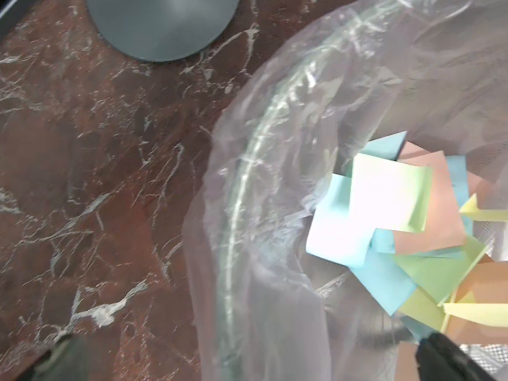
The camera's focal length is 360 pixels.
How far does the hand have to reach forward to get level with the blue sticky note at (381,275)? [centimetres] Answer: Roughly 15.8 cm
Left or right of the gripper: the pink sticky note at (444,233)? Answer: Right
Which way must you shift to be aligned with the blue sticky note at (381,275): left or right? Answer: Right
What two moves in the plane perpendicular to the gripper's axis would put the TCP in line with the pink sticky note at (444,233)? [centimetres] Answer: Right by 14.6 cm, down by 8.9 cm
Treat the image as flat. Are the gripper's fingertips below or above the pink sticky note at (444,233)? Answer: Below
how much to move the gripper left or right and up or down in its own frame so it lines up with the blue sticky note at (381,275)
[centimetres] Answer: Right by 10.8 cm, down by 13.6 cm
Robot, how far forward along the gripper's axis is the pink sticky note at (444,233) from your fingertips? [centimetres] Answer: Roughly 15.1 cm
